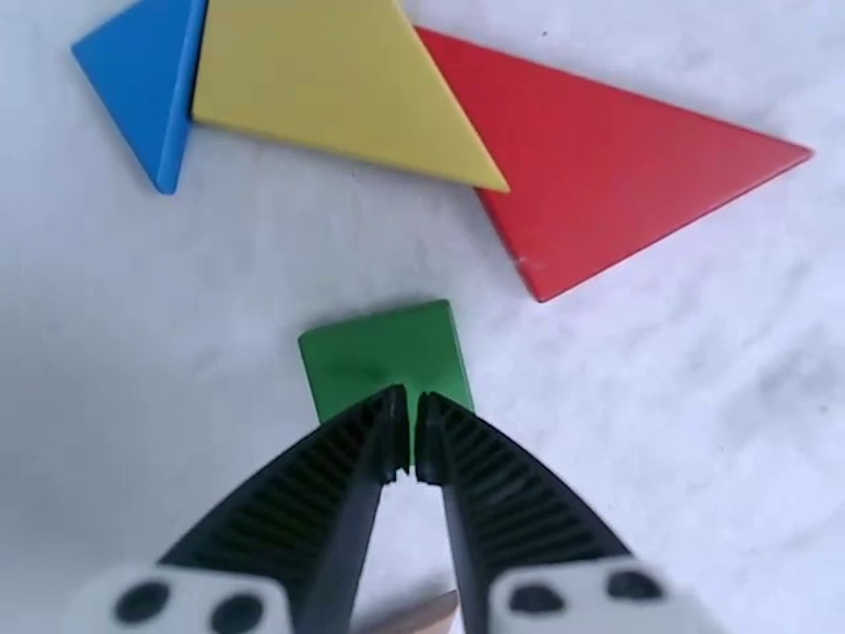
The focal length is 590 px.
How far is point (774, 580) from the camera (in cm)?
15.2
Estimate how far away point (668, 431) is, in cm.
14.5
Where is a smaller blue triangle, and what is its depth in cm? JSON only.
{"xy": [134, 68], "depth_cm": 12.2}
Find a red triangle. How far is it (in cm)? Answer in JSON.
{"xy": [608, 164], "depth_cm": 12.8}
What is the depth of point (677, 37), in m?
0.13
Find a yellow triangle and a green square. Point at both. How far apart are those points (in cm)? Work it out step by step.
Yellow triangle: pixel (332, 86), depth ≈ 12.2 cm
Green square: pixel (384, 349), depth ≈ 13.5 cm
Offset across the image ≈ 5.5 cm
Depth offset = 13.5 − 12.2 = 1.3 cm
Straight-line distance = √(offset across the image² + depth offset²) = √(5.5² + 1.3²) = 5.7 cm
